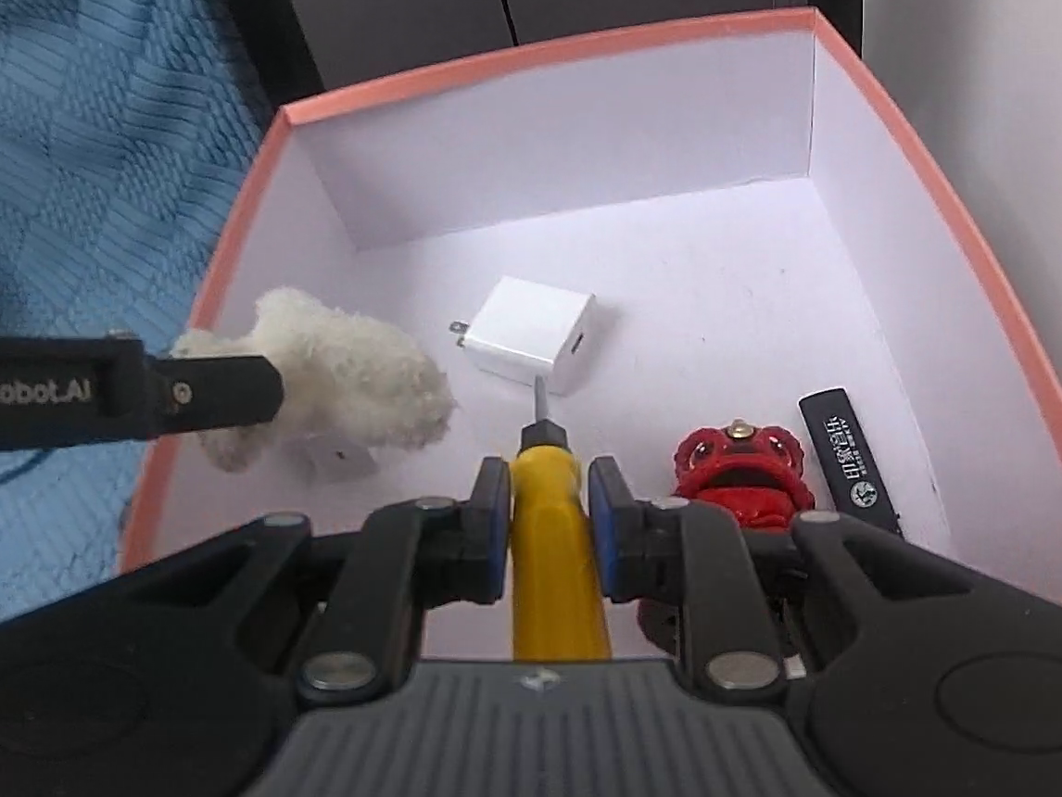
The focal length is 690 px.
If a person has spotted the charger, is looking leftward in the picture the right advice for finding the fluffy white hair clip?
yes

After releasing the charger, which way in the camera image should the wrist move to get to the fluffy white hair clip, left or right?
left

